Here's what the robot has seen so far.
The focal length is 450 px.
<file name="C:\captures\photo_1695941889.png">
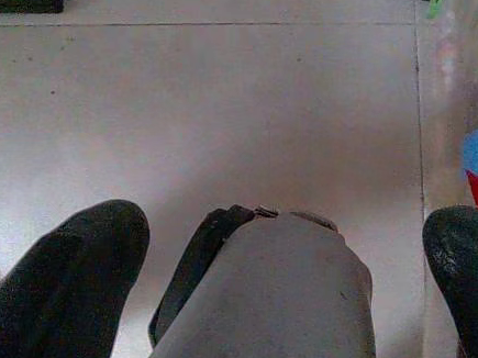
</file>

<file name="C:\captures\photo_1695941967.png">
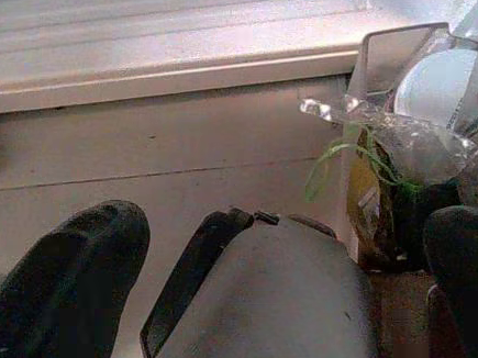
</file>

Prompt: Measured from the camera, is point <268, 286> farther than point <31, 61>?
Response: Nope.

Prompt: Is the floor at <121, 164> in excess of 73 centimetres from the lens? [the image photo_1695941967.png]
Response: Nope.

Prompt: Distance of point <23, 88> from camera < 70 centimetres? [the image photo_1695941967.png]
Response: Yep.

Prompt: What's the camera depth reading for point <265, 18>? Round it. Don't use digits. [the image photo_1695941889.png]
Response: Fifty-eight centimetres.

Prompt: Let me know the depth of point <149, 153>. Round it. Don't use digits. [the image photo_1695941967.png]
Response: Fifty centimetres.

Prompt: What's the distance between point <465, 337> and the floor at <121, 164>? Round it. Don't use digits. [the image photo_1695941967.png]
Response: Forty-six centimetres.

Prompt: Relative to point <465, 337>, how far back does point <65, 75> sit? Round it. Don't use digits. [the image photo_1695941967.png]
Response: Thirty-seven centimetres.

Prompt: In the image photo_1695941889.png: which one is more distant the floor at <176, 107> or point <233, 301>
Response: The floor at <176, 107>.

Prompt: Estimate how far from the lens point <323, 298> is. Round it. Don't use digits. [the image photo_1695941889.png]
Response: Twelve centimetres.

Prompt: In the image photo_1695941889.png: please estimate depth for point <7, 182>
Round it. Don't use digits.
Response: Fifty-seven centimetres.

